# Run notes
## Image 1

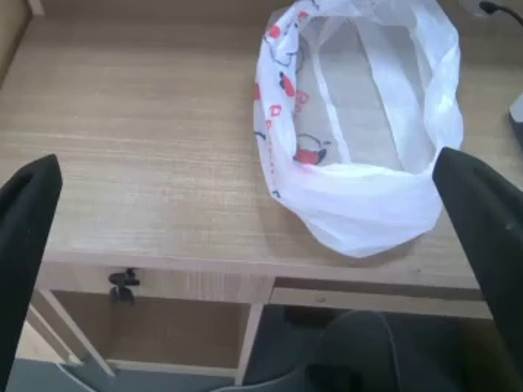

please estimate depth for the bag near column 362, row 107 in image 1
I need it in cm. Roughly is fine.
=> 55 cm
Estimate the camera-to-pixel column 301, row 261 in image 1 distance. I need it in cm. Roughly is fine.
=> 44 cm
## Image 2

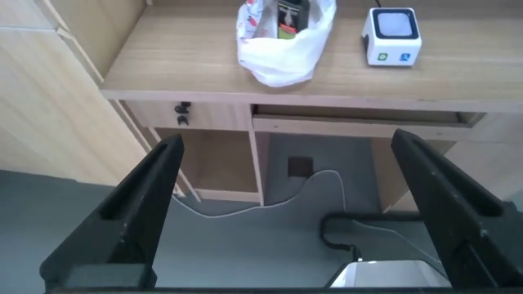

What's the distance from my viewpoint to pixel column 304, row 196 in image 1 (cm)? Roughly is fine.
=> 40 cm
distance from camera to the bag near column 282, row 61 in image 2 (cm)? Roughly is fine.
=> 50 cm
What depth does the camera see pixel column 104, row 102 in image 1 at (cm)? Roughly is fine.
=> 51 cm
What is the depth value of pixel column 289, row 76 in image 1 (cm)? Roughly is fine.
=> 51 cm
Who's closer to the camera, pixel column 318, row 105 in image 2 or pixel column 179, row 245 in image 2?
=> Pixel column 318, row 105 in image 2
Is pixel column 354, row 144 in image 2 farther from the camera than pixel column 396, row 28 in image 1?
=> Yes
